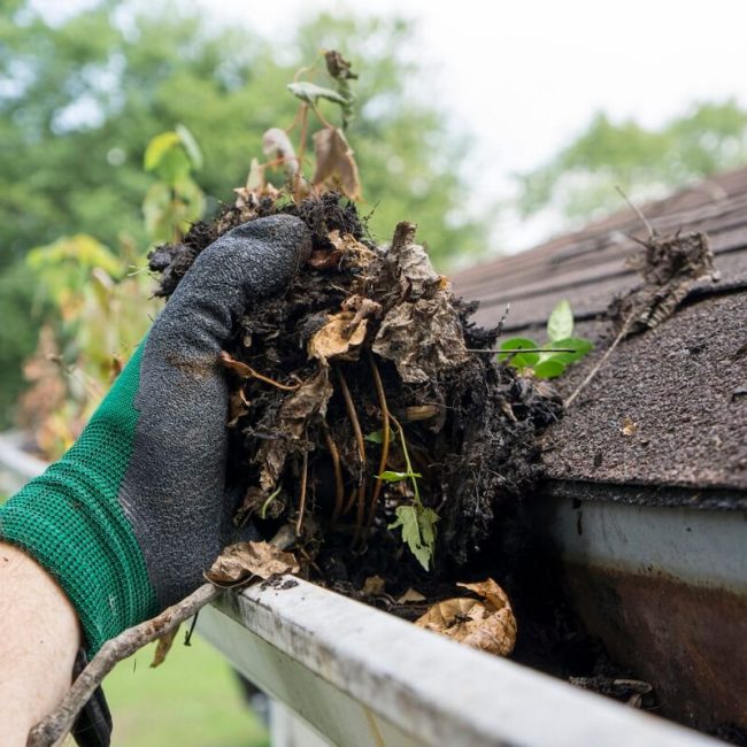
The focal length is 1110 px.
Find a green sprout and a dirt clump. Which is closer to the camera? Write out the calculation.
Green sprout: pixel (554, 343), depth ≈ 51.6 cm
Dirt clump: pixel (371, 407), depth ≈ 43.2 cm
Compare the depths: 43.2 < 51.6
Answer: dirt clump
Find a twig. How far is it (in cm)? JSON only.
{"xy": [109, 660], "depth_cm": 38.3}
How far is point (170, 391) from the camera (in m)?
0.423
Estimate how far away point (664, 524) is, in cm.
36.8
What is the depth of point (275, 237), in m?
0.441
